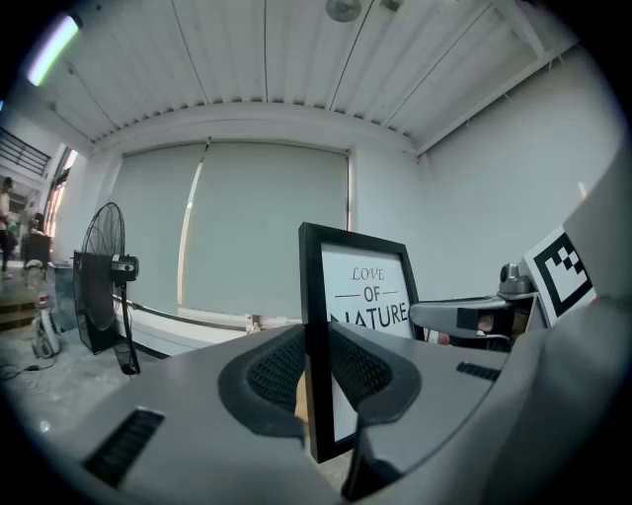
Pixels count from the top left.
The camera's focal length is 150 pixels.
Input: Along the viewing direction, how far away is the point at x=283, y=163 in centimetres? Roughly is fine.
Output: 174 centimeters
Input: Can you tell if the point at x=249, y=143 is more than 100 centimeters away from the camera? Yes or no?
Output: yes
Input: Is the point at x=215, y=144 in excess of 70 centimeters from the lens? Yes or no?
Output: yes
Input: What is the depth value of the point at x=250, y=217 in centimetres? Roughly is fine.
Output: 163 centimeters
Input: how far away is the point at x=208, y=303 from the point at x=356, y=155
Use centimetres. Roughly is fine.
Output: 260 centimeters
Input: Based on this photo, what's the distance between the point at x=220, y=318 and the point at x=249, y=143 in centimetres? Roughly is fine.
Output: 231 centimeters
